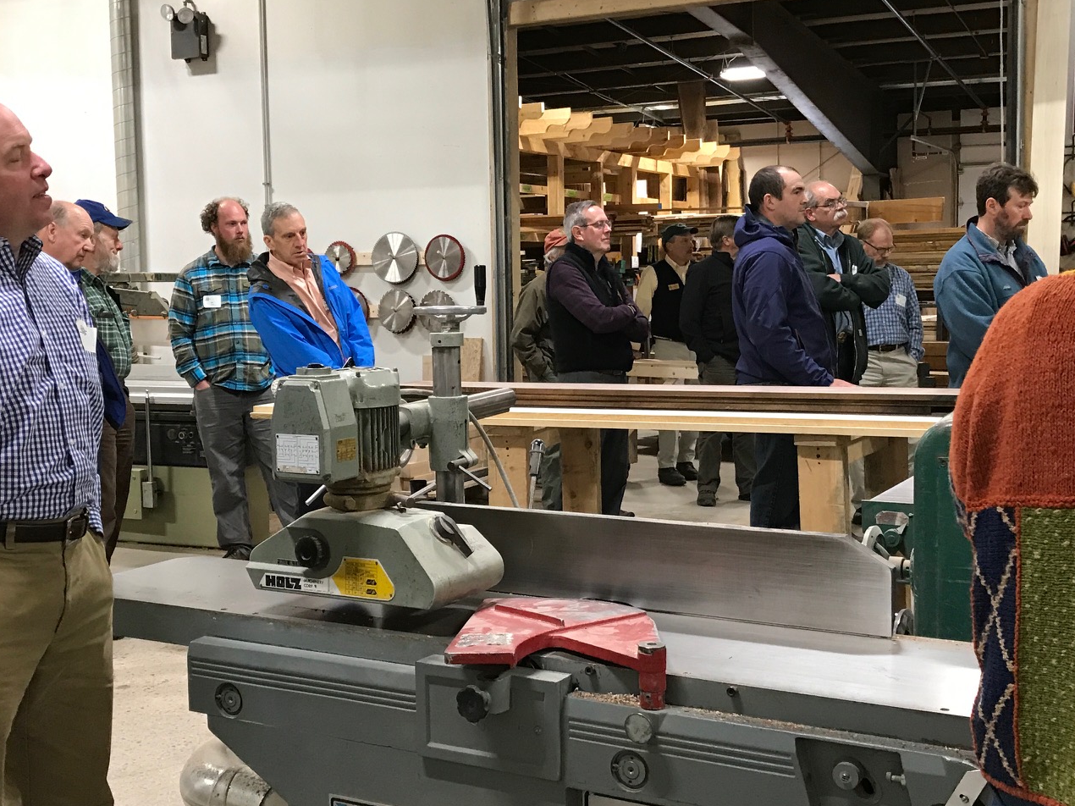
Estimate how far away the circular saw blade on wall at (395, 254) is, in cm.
633.6
